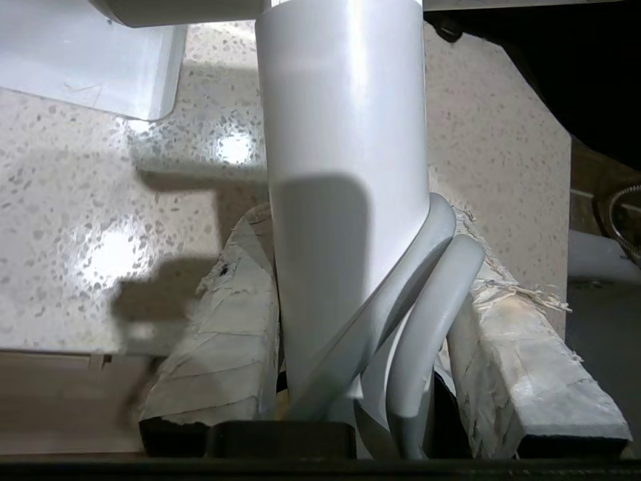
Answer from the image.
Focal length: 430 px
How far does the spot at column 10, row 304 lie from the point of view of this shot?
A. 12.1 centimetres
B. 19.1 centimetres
B
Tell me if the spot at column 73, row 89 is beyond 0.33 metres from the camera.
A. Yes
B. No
B
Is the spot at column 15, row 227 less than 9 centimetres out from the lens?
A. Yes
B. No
B
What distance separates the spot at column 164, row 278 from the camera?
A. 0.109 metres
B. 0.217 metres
B
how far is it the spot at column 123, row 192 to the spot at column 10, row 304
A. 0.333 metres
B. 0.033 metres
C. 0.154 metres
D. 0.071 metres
D
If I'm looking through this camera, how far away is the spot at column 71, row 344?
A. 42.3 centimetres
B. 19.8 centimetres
B
